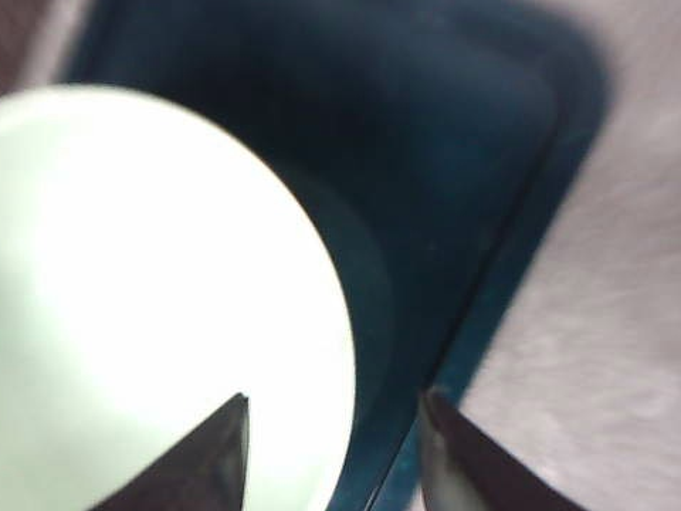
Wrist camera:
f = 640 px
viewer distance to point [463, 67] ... 0.195 meters
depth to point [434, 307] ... 0.197 meters
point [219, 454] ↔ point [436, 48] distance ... 0.143 meters
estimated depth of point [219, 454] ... 0.098 meters
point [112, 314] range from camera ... 0.202 meters
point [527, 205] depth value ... 0.192 meters
